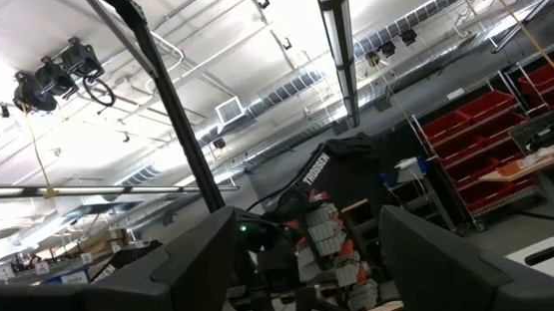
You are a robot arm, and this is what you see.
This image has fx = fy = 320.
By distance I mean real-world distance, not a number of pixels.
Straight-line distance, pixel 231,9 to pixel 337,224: 2.07 m.
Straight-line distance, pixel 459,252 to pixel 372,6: 3.89 m.
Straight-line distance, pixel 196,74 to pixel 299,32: 1.20 m.
